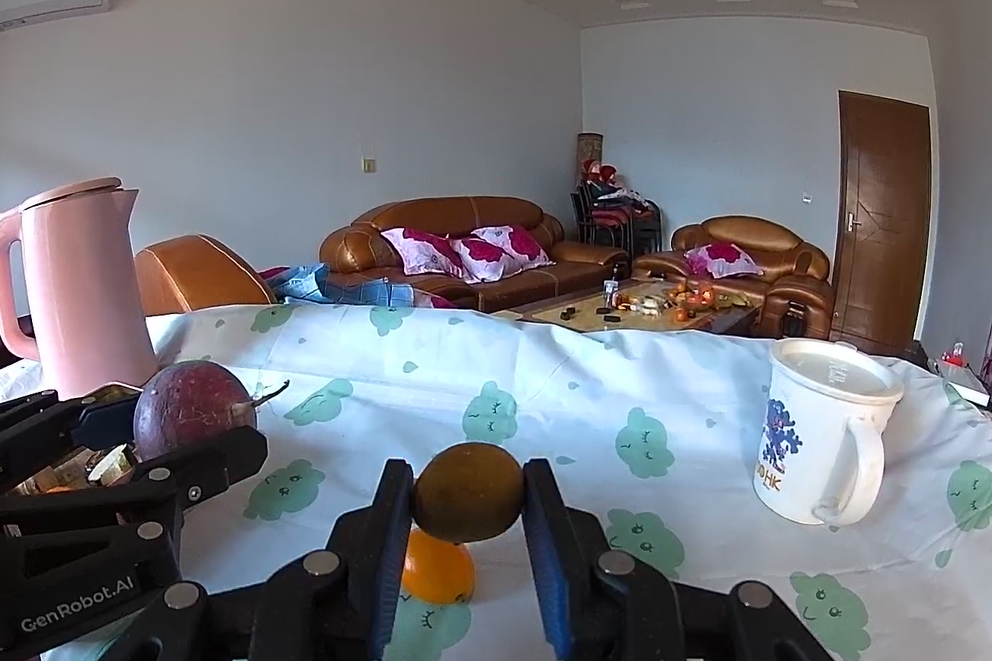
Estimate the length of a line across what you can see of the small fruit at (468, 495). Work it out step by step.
True size ≈ 2.5 cm
Edge pixels: (468, 443), (468, 543)
Size in the image = 543 - 443 = 100 px
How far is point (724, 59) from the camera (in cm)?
307.5
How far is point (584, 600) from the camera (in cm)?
7.0
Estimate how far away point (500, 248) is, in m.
2.915
